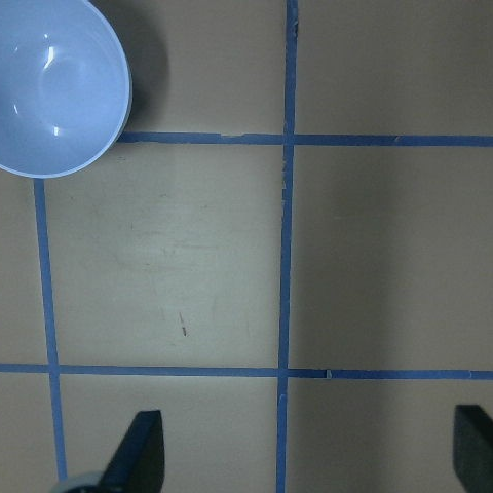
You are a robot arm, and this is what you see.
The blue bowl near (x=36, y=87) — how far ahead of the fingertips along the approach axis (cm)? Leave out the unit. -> 28.3
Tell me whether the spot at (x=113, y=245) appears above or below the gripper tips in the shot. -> Above.
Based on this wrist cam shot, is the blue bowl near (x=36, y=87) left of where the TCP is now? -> Yep.
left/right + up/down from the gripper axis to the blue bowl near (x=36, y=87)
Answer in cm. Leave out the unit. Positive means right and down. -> (-22.1, -17.0)
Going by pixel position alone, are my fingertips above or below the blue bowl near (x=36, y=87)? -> Below.
